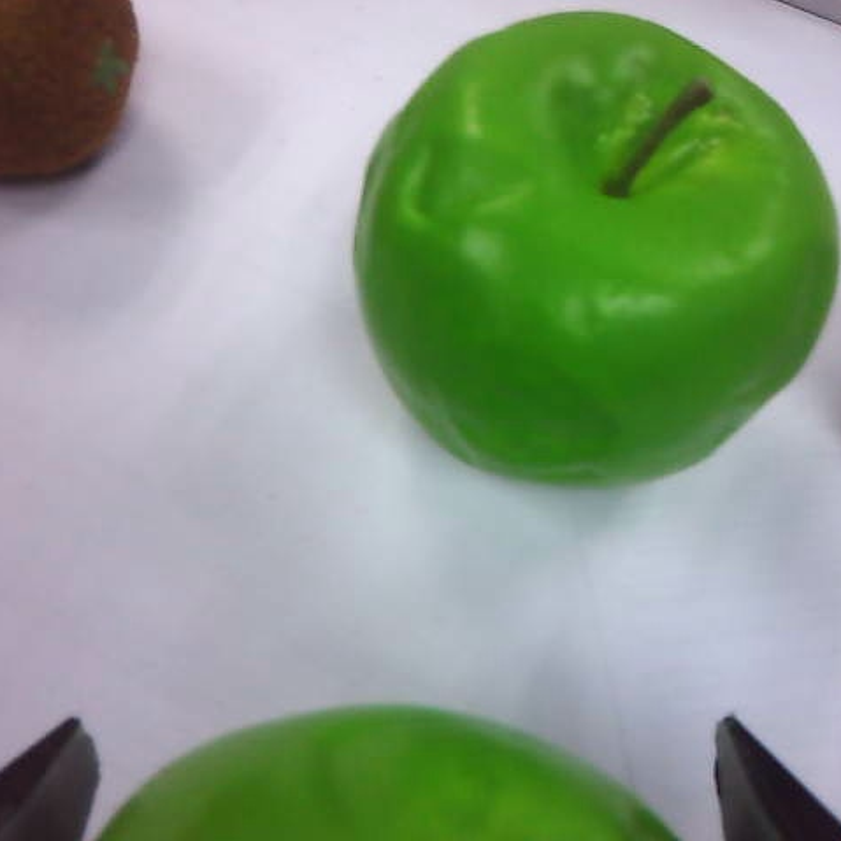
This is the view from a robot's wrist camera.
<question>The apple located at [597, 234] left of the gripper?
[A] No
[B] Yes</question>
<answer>[A] No</answer>
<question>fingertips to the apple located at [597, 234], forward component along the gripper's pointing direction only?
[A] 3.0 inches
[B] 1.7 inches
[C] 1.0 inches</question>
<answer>[B] 1.7 inches</answer>
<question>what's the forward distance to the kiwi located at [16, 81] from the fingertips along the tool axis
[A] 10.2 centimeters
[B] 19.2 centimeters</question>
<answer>[A] 10.2 centimeters</answer>
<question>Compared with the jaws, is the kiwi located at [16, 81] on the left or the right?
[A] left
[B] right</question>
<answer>[A] left</answer>
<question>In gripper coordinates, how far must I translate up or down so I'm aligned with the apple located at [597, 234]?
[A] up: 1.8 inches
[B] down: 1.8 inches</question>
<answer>[A] up: 1.8 inches</answer>
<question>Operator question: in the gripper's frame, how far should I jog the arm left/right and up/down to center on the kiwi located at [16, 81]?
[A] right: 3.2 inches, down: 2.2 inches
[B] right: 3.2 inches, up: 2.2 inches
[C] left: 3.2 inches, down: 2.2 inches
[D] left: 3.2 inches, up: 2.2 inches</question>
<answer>[D] left: 3.2 inches, up: 2.2 inches</answer>
